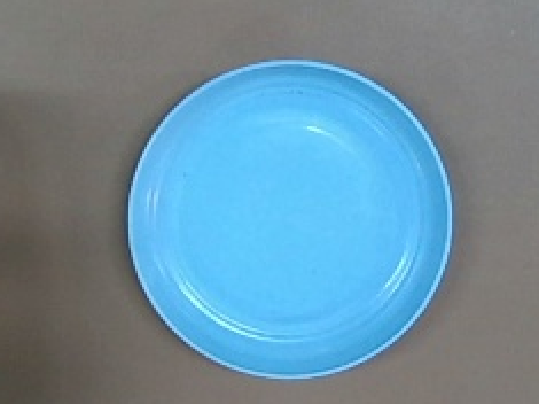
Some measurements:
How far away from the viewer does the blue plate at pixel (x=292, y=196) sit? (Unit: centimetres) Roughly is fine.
~56 centimetres.
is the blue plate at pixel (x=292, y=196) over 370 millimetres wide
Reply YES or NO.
NO.
